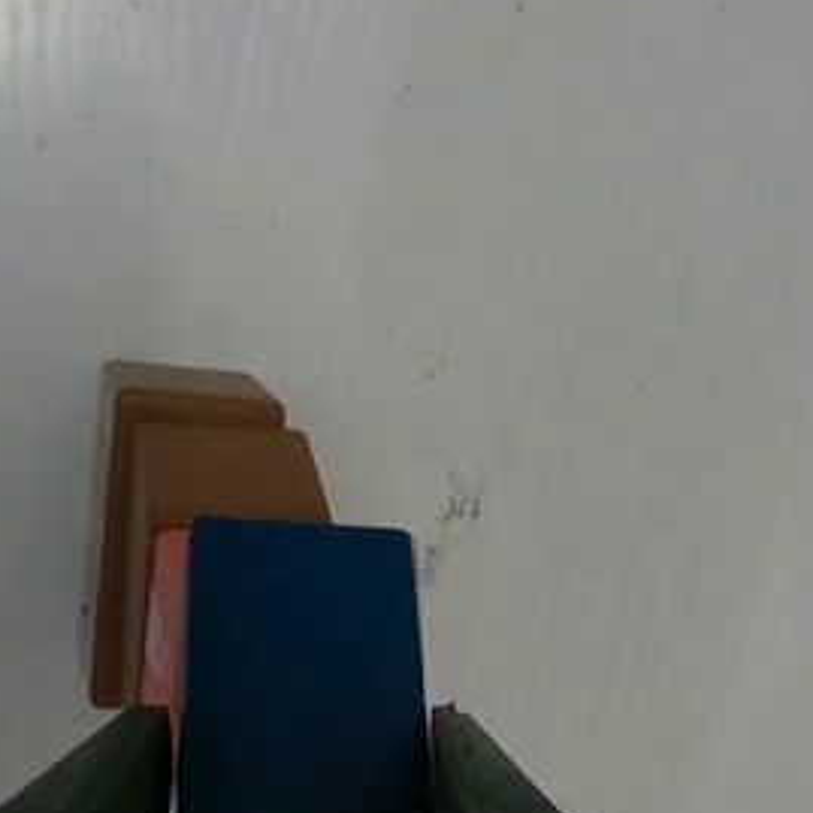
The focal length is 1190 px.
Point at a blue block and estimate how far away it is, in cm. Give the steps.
Position in the image: (303, 726)
Endpoints: (185, 707), (423, 715)
Size in the image = sqrt((423 - 185)^2 + (715 - 707)^2) = 238 px
Actual size ≈ 2.9 cm
Distance = focal length * actual size / size in the image = 1190 * 2.9 / 238 = 14.5 cm
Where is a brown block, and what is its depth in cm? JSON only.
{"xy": [143, 394], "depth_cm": 20.1}
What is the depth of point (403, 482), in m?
0.250
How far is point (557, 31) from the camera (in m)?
0.226
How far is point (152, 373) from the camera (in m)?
0.221
